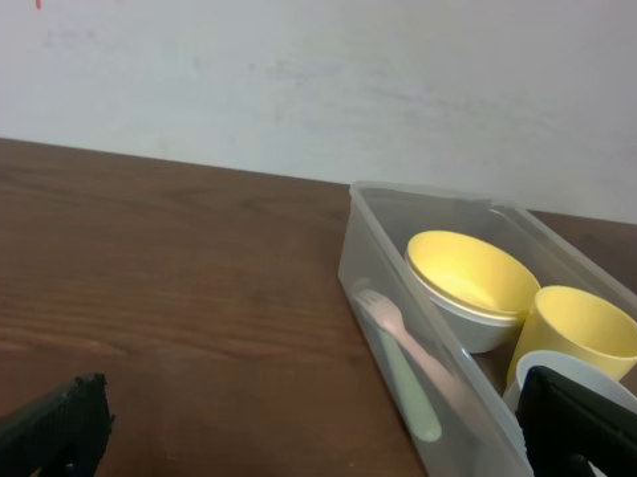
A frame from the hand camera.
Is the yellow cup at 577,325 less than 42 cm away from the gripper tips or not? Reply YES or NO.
YES
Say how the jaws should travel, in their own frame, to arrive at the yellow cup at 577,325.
right 21.0 cm, down 13.2 cm and forward 19.6 cm
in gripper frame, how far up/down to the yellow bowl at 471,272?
down 14.5 cm
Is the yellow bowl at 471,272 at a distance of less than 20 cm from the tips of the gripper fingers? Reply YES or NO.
NO
